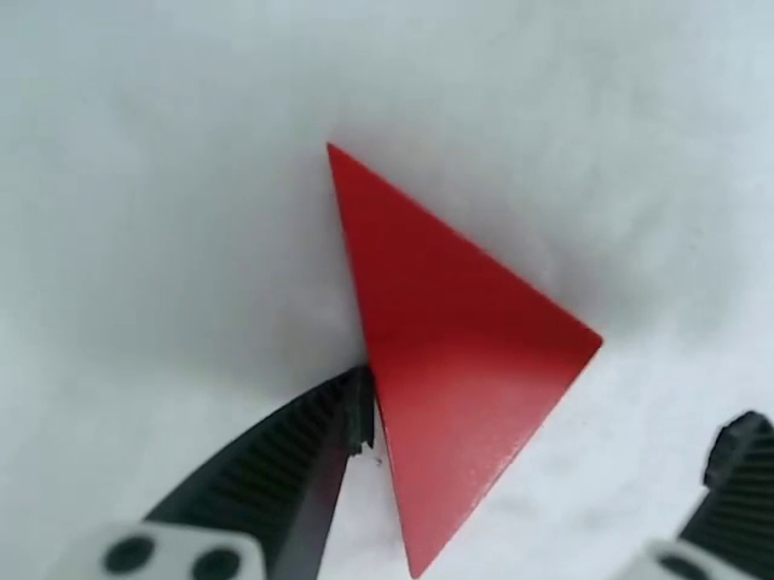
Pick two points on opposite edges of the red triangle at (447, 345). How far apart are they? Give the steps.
Physical span ≈ 4.4 cm
Endpoints: (369, 361), (578, 320)
Span in the image = √((578 - 369)² + (361 - 320)²) = 213 px
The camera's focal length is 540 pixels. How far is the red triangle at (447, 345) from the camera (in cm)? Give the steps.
Distance = focal length · physical span / span in the image = 540 · 4.4 / 213 = 11.2 cm
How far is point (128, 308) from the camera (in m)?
0.109
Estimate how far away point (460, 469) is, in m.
0.122
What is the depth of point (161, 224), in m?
0.105
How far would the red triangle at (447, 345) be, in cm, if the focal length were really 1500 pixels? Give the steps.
Distance = focal length · physical span / span in the image = 1500 · 4.4 / 213 = 31.0 cm
